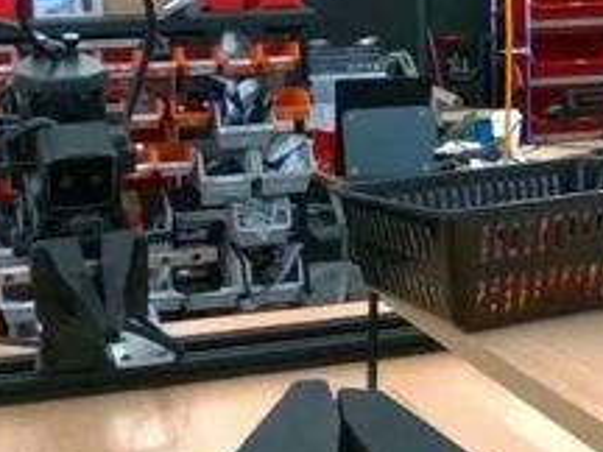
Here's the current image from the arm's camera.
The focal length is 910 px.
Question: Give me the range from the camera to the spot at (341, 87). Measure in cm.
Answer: 229 cm.

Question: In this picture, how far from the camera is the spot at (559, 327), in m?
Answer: 0.38 m.

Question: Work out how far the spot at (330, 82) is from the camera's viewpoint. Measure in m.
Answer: 2.38 m.

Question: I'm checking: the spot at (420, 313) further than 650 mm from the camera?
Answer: No.

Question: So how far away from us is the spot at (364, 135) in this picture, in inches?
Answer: 91 in.

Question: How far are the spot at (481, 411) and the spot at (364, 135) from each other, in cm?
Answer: 168 cm.

